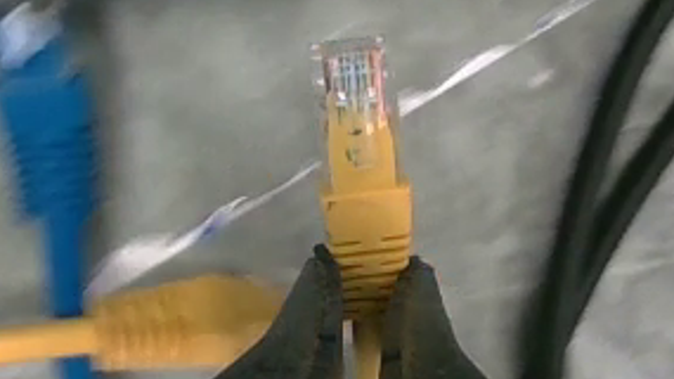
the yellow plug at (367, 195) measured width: 1.1 centimetres
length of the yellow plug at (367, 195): 3.8 centimetres
